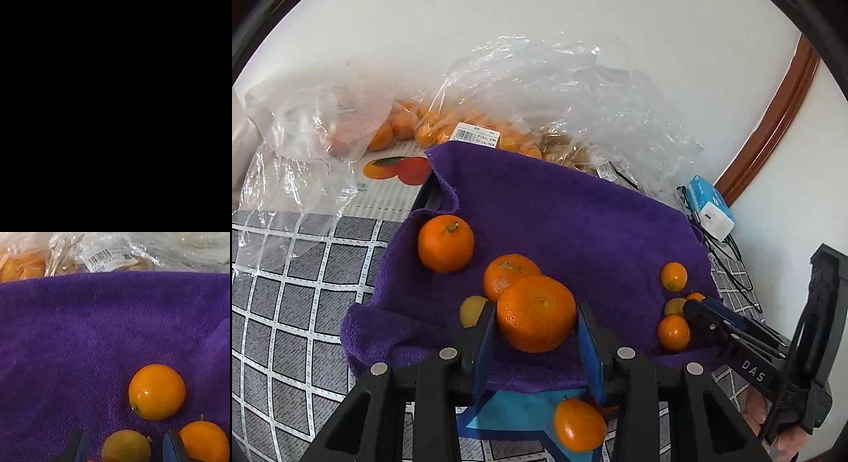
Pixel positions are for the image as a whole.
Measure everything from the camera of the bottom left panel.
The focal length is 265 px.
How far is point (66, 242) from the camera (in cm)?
26.9
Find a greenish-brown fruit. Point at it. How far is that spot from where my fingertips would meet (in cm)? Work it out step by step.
Where the fingertips would meet: pixel (127, 443), depth ≈ 12.9 cm
Greenish-brown fruit: pixel (125, 452), depth ≈ 12.8 cm
Forward = object depth - fingertip depth = 12.8 - 12.9 = -0.1 cm
Right of the fingertips ≈ -0.1 cm
Down from the fingertips ≈ 0.5 cm
Straight-line distance = √(forward² + right² + down²) = √((-0.1)² + (-0.1)² + 0.5²) = 0.5 cm
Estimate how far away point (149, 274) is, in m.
0.213
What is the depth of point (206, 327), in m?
0.204
